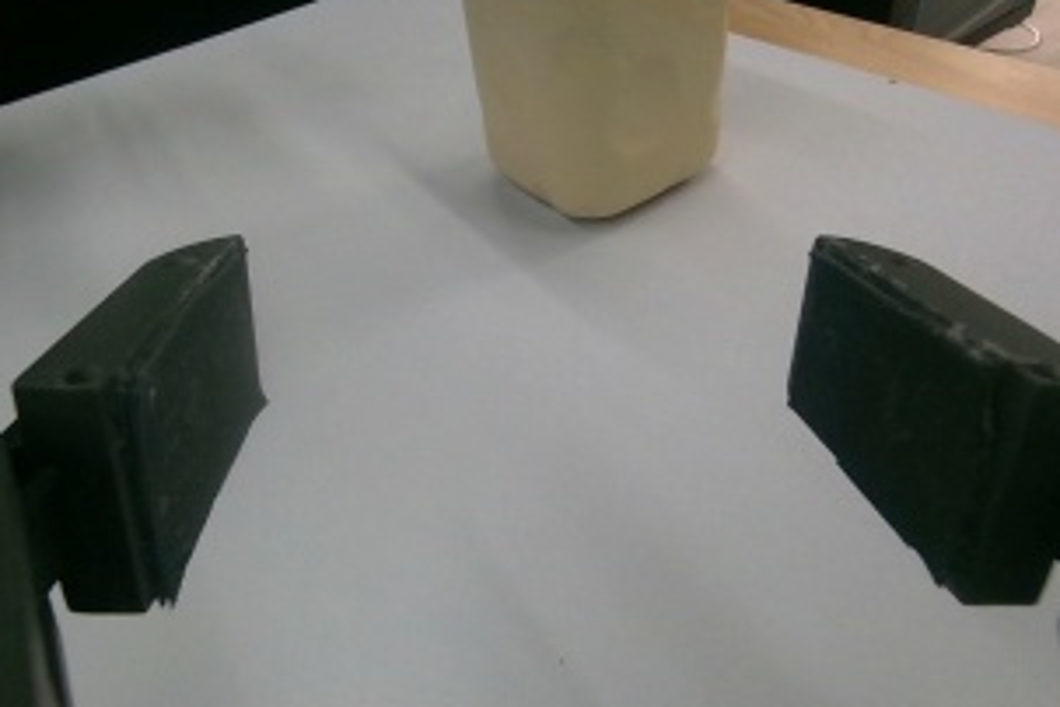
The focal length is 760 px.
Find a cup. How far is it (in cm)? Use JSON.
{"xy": [603, 50], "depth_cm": 26.4}
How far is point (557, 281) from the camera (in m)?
0.289
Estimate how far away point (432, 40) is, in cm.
50.1
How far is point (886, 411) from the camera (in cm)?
8.5
